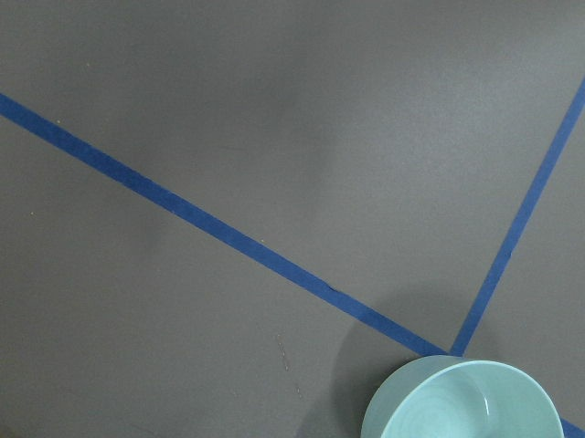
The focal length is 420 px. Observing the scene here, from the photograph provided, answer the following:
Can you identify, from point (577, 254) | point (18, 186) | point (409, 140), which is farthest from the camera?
point (577, 254)

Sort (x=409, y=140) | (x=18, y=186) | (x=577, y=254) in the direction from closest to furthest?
(x=18, y=186)
(x=409, y=140)
(x=577, y=254)

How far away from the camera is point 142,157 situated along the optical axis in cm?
24.0

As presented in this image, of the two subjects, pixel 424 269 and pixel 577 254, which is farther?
pixel 577 254

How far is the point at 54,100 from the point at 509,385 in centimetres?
30.6

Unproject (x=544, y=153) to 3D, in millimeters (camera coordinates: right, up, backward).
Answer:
(173, 46, -290)

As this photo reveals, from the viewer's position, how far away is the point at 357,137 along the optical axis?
0.264 m

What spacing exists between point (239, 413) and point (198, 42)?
8.62 inches

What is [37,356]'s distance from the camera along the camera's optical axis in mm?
229

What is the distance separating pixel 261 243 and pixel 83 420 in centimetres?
13.9

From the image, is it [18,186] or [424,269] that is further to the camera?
[424,269]

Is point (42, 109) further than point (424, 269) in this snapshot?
No

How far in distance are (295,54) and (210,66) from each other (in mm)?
52

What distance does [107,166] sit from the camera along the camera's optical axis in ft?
0.775

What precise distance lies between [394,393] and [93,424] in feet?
0.552

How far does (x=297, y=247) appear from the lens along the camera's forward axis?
257mm

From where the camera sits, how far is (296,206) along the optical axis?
25.7 cm

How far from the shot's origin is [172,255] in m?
0.243

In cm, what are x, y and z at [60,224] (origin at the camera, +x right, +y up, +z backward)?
(-12.7, -0.2, -23.2)

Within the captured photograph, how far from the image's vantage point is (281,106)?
0.837ft

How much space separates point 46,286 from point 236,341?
109 mm

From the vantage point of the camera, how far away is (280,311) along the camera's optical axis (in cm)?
25.5

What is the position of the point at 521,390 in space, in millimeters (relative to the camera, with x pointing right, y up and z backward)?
(133, -99, -247)
